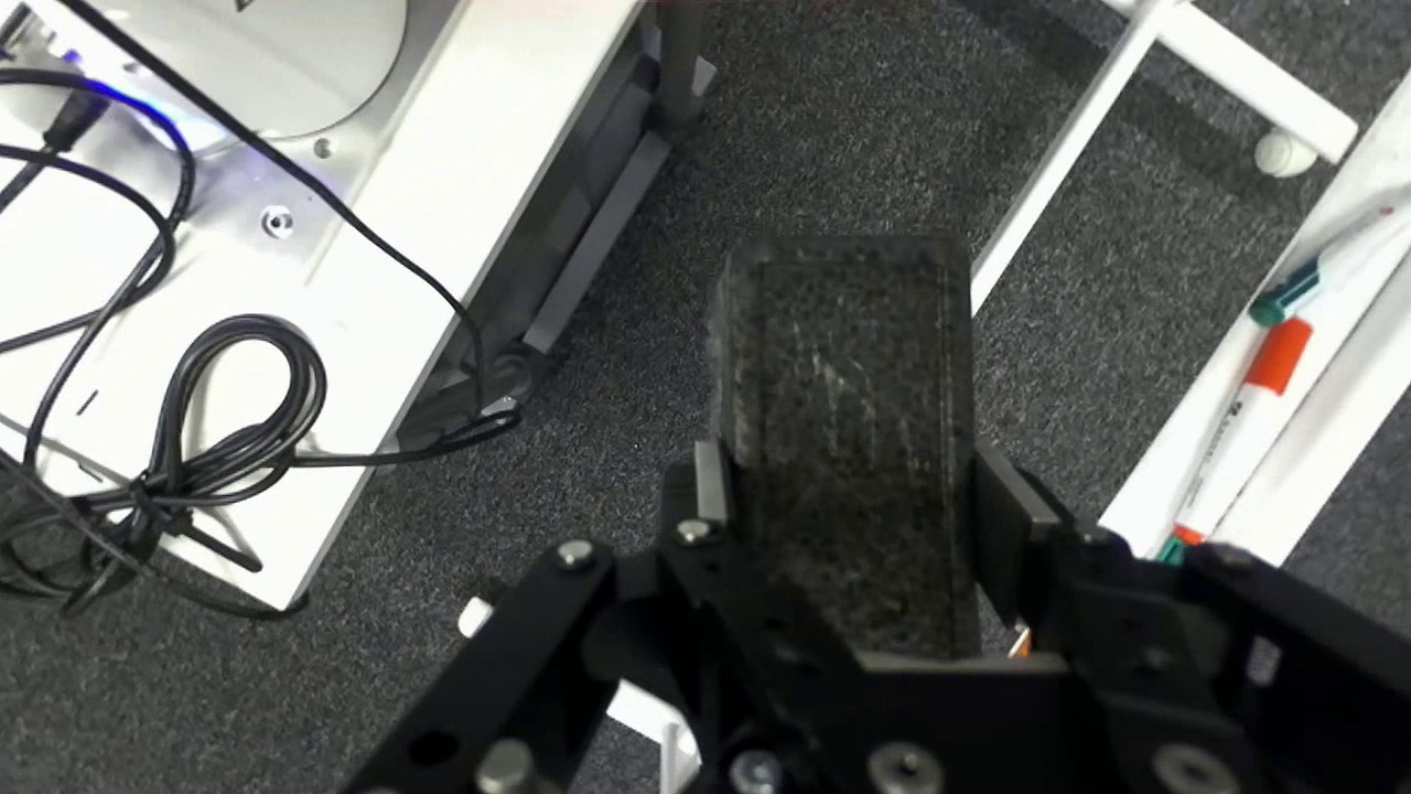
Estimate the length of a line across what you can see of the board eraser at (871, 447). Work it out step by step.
Physical size ≈ 5.1 cm
Opposite edges: (725, 450), (972, 445)
Apparent size = √((972 - 725)² + (450 - 445)²) = 247 px
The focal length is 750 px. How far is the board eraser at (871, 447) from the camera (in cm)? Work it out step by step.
Depth = focal length · physical size / apparent size = 750 · 5.1 / 247 = 15.5 cm
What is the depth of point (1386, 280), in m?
0.427
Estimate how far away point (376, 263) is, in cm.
42.9
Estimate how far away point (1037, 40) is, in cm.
116.4
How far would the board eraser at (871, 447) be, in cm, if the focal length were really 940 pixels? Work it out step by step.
Depth = focal length · physical size / apparent size = 940 · 5.1 / 247 = 19.4 cm
